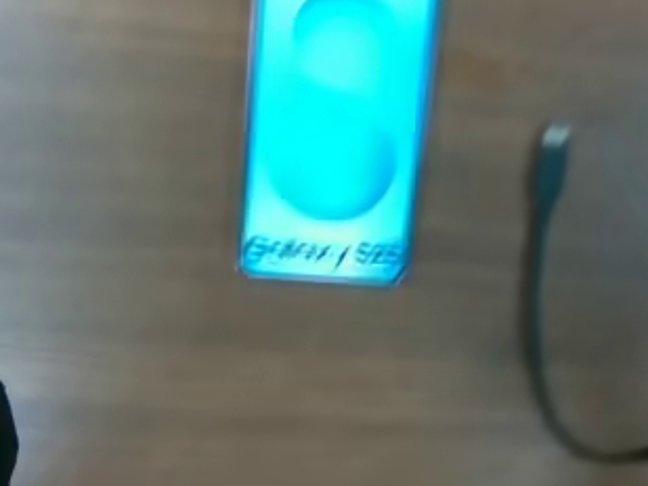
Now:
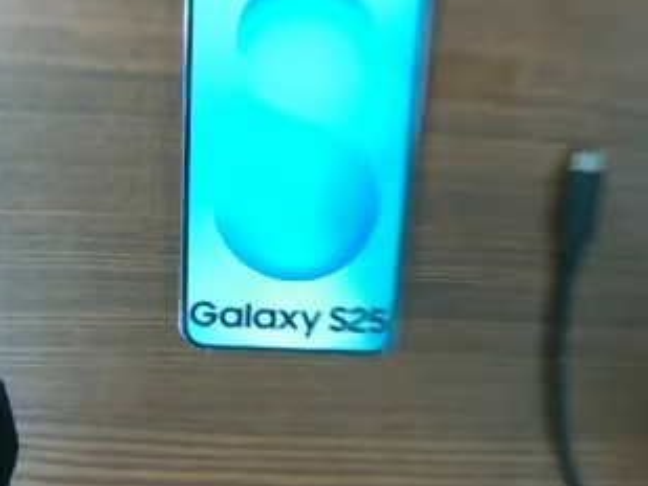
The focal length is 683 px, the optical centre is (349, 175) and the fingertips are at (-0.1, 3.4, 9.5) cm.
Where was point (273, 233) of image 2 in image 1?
[314, 182]
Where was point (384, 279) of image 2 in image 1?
[399, 221]
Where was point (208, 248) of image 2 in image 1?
[263, 192]
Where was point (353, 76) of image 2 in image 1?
[379, 65]
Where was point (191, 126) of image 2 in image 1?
[255, 98]
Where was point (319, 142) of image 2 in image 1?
[353, 113]
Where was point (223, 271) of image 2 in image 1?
[274, 211]
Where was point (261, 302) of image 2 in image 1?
[302, 237]
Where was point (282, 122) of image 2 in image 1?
[324, 97]
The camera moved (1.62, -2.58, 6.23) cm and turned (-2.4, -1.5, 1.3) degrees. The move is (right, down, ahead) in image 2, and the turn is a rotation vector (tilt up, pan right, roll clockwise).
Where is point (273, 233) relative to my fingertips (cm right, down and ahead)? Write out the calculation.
In image 1: (314, 182)
Lens distortion: small
Without the rotation = (314, 182) rotated by (2.4, 1.5, -1.3) degrees = (332, 154)
Disparity in y = 154 − 233 = -79 px
Pixels from centre = 154 − 175 = -21 px
Depth = (focal length × move down − pixels from centre × move ahead) / disparity = (683 × (-2.58) − (-21) × 6.23) / (-79) = (-1762.14 − (-130.83)) / (-79) = -1631.31 / (-79) = 20.6 cm
Right of the camera = (x − centre x) × depth / focal length = (273 − 349) × 20.6 / 683 = -2.3 cm
Down from the camera = (y − centre y) × depth / focal length = (233 − 175) × 20.6 / 683 = 1.7 cm
Offset = (right, down, depth) − fingertips = (-2.3, 1.7, 20.6) − (-0.1, 3.4, 9.5) = (-2.2, -1.7, 11.1) cm
Between the fingers? no
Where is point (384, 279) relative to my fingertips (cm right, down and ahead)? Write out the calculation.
In image 1: (399, 221)
Lens distortion: small
Without the rotation = (399, 221) rotated by (2.4, 1.5, -1.3) degrees = (418, 191)
Disparity in y = 191 − 279 = -88 px
Pixels from centre = 191 − 175 = 16 px
Depth = (focal length × move down − pixels from centre × move ahead) / disparity = (683 × (-2.58) − 16 × 6.23) / (-88) = (-1762.14 − 99.68) / (-88) = -1861.82 / (-88) = 21.2 cm
Right of the camera = (x − centre x) × depth / focal length = (384 − 349) × 21.2 / 683 = 1.1 cm
Down from the camera = (y − centre y) × depth / focal length = (279 − 175) × 21.2 / 683 = 3.2 cm
Offset = (right, down, depth) − fingertips = (1.1, 3.2, 21.2) − (-0.1, 3.4, 9.5) = (1.2, -0.2, 11.7) cm
Between the fingers? no
